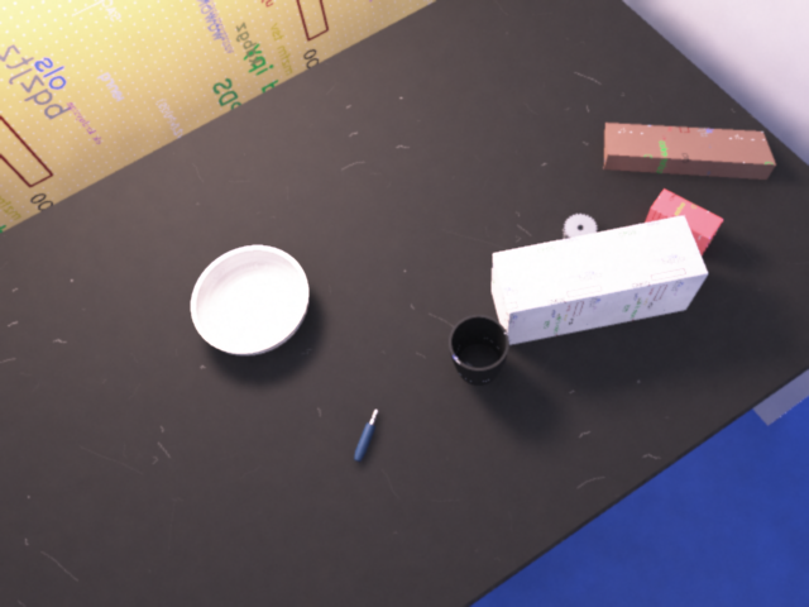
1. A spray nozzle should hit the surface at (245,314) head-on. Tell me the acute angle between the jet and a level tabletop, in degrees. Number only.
90
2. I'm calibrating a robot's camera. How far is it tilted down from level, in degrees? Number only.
64
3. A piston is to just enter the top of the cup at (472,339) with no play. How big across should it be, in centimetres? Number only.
4.5
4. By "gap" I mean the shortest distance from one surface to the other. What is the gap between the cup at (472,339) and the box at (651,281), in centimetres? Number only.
0.6
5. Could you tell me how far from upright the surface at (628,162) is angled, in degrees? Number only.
1
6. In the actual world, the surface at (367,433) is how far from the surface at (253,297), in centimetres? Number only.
17.5
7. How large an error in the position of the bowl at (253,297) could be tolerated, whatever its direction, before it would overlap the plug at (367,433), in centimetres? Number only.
10.1
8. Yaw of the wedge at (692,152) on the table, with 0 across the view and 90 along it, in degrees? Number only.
8
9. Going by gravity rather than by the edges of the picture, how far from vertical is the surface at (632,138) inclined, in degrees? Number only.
67
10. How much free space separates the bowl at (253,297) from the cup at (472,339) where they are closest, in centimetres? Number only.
13.7
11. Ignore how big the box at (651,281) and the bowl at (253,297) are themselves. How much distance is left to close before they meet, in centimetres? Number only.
16.7
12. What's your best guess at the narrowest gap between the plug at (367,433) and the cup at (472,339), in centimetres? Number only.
7.7
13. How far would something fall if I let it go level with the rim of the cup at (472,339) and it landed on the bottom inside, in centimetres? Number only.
4.8
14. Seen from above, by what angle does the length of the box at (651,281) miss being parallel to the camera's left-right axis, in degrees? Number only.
10
